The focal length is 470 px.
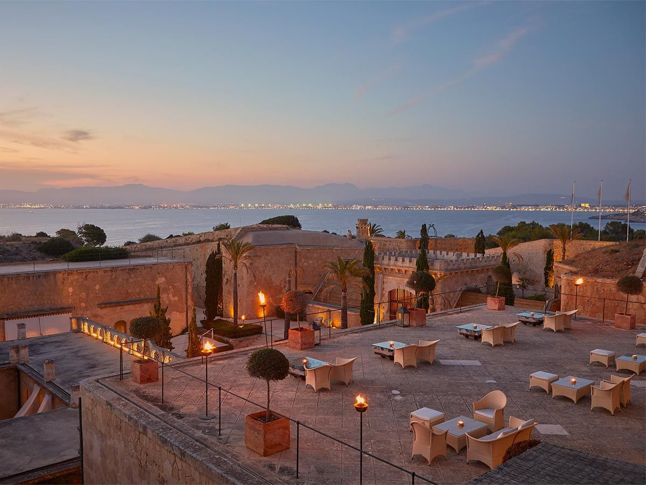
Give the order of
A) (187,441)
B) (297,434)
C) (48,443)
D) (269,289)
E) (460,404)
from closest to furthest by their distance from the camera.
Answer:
(297,434), (187,441), (460,404), (48,443), (269,289)

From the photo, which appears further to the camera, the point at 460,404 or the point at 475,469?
the point at 460,404

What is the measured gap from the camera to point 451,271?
28391mm

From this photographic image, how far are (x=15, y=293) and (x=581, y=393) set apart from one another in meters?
26.0

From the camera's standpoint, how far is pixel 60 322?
25531 mm

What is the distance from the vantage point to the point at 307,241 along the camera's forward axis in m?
39.2

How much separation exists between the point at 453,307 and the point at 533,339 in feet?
45.3

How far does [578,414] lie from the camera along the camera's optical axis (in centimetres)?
951

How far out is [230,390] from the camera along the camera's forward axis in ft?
34.8

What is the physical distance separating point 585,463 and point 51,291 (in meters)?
26.8

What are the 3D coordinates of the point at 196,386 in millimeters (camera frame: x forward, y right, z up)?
(10891, -2920, -3305)

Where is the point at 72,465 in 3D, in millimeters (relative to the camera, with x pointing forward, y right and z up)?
(11109, -5889, -5231)

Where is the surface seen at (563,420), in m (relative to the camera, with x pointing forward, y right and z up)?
(9.20, 4.69, -3.45)

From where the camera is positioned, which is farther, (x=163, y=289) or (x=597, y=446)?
(x=163, y=289)

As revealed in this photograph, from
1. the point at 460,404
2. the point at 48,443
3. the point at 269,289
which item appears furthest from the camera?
the point at 269,289

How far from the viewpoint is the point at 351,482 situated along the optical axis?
6.86 metres

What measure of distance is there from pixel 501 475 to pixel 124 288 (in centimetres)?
2656

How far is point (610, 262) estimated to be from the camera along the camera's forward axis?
86.8 feet

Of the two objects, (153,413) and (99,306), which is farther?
(99,306)

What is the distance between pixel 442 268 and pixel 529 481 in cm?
2373

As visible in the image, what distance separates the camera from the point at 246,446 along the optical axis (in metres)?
7.90

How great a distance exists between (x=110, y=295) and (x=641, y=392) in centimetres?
2571

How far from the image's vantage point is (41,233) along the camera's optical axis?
5403cm
